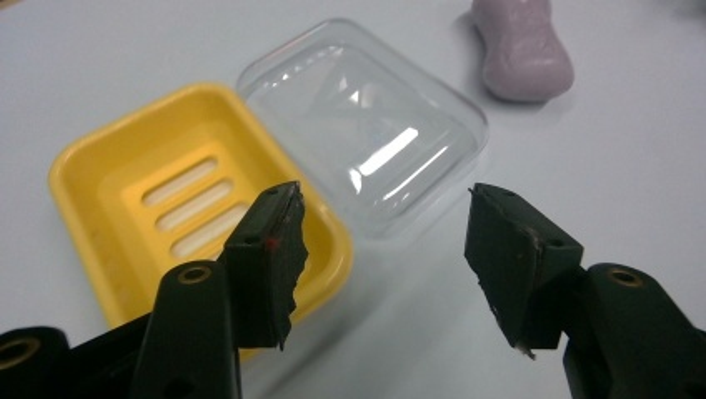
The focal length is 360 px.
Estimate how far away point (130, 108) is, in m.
0.225
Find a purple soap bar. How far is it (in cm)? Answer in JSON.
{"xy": [528, 70], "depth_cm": 20.1}
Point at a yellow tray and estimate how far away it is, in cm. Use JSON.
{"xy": [157, 180], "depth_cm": 18.9}
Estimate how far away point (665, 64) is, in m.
0.239
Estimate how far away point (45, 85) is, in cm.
23.5
